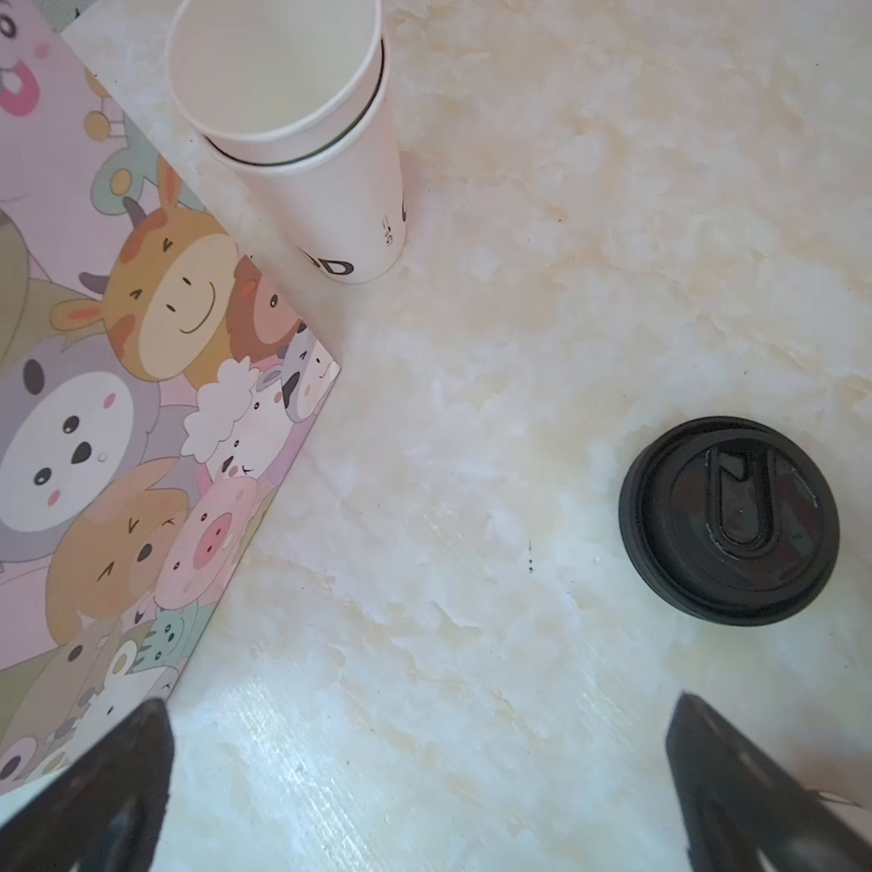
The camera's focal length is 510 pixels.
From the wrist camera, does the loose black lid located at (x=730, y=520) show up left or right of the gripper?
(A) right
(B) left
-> (A)
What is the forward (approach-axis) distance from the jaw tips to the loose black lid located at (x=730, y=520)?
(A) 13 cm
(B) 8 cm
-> (A)
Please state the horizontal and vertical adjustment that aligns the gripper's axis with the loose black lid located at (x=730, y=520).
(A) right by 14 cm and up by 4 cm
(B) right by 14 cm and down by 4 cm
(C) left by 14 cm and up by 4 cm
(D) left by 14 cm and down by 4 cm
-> (B)
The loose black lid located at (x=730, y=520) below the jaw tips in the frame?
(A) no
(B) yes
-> (A)
